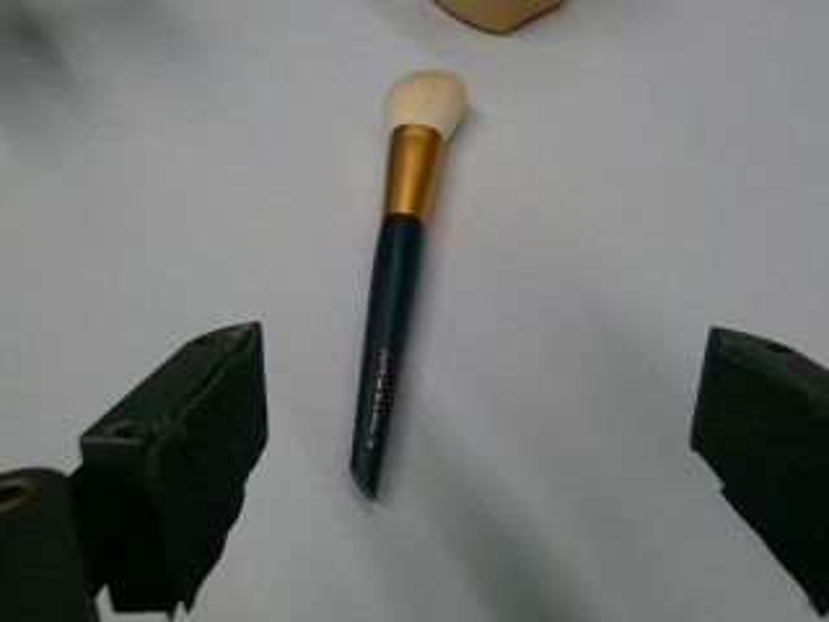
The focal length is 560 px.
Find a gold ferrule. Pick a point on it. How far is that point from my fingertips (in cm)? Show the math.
Where the fingertips would meet: pixel (468, 354), depth ≈ 11.2 cm
Gold ferrule: pixel (415, 156), depth ≈ 21.8 cm
Forward = object depth - fingertip depth = 21.8 - 11.2 = 10.6 cm
Right of the fingertips ≈ -1.2 cm
Down from the fingertips ≈ -6.9 cm
Distance = sqrt(forward^2 + right^2 + down^2) = sqrt(10.6^2 + (-1.2)^2 + (-6.9)^2) = 12.7 cm
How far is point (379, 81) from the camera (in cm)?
26.7
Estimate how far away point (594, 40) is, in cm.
27.0
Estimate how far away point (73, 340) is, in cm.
20.7
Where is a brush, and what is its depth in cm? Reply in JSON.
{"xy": [426, 97], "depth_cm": 23.0}
